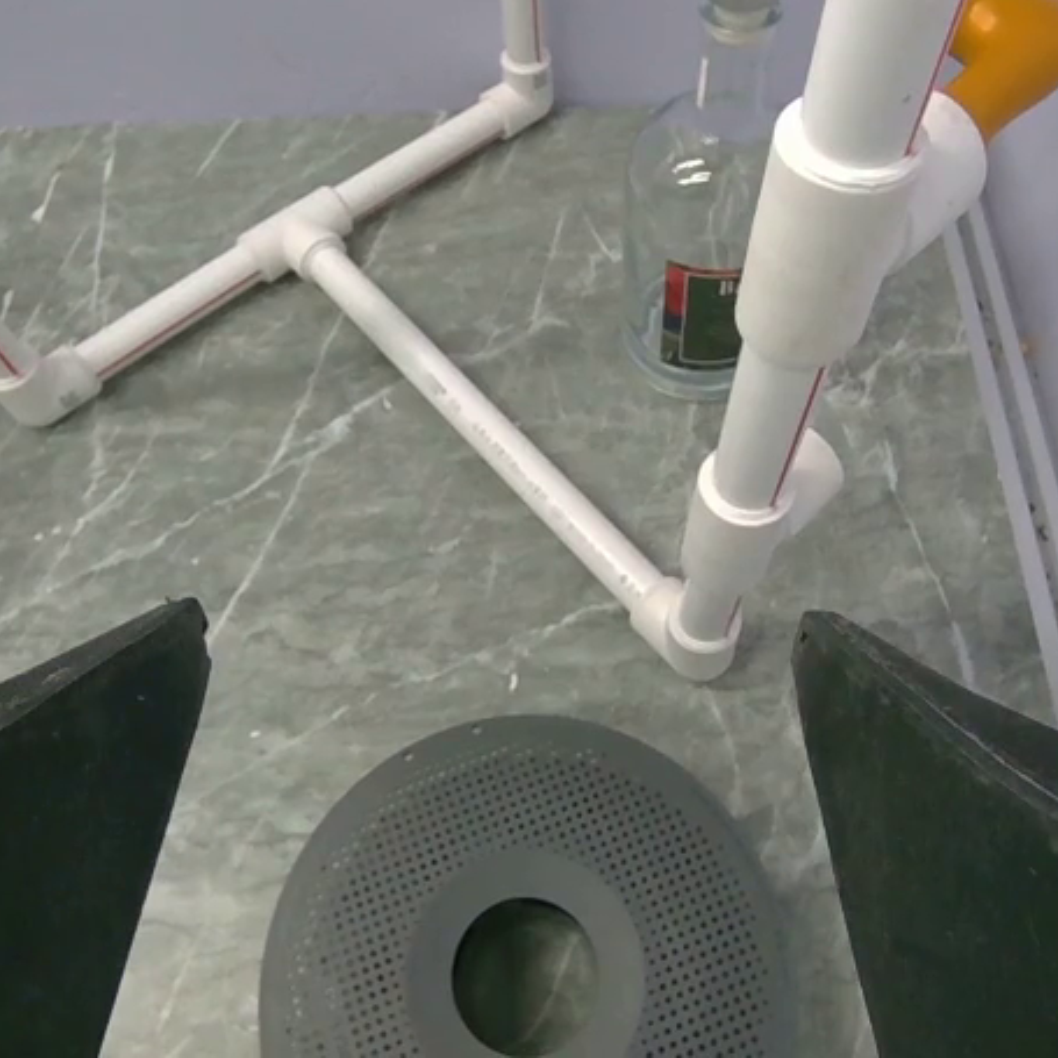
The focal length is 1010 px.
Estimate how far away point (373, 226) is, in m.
0.66
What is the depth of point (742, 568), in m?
0.37
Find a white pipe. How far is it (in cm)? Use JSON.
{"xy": [512, 454], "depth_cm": 53.7}
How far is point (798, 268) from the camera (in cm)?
23.6
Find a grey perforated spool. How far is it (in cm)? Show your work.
Position in the image: (526, 808)
Endpoints: (284, 887), (766, 887)
Span in pixels = 766 − 284 = 482 px
True span ≈ 18.7 cm
Distance from the camera = focal length × true span ÷ span in pixels = 1010 × 18.7 ÷ 482 = 39.2 cm
